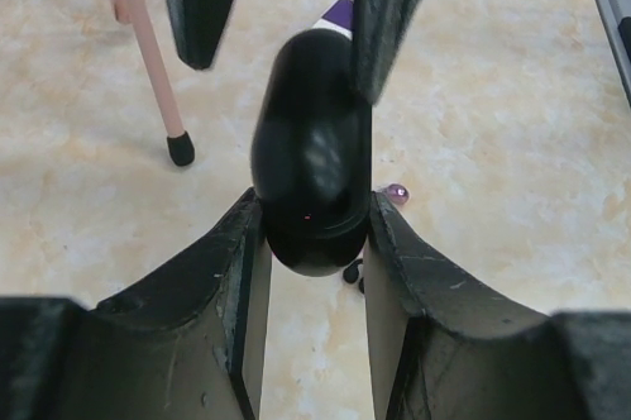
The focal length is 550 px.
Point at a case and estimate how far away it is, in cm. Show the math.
Position in the image: (314, 161)
Opposite edges: (251, 151), (371, 151)
Span in pixels = 371 - 251 = 120 px
True span ≈ 2.7 cm
Distance = focal length · true span / span in pixels = 550 · 2.7 / 120 = 12.4 cm
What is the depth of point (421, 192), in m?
0.439
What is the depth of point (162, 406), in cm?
5.5
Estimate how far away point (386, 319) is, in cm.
8.6
